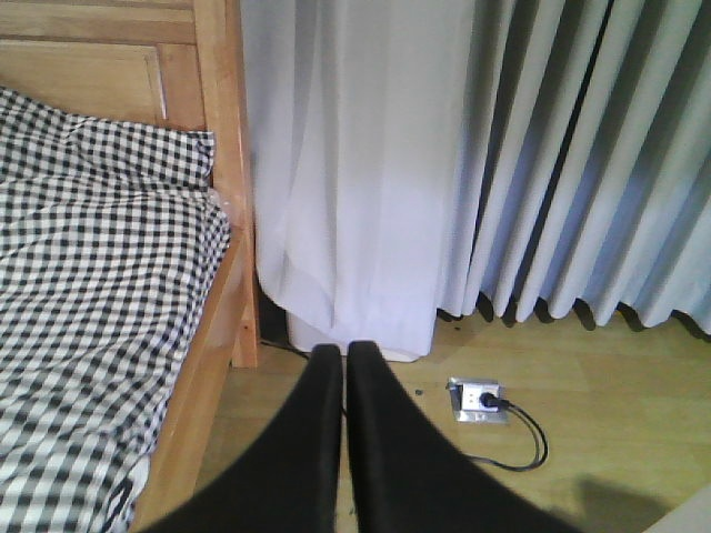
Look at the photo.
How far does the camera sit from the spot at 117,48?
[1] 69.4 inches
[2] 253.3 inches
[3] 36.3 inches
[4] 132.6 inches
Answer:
3
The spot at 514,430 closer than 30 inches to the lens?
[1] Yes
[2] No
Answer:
2
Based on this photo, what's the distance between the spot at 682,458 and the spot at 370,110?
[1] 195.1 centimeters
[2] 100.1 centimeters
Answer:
2
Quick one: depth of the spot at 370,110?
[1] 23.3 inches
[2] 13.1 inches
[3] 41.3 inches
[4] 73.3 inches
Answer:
3
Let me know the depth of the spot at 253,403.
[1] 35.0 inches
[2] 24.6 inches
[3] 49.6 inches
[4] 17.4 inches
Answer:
3
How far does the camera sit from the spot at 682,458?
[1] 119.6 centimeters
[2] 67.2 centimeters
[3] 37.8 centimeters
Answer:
1
